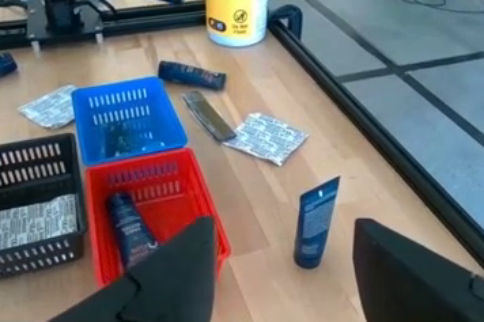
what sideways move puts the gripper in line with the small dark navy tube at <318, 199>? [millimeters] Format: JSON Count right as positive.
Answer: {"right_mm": 50}
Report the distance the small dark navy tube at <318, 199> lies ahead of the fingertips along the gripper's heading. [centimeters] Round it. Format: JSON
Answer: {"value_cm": 25}
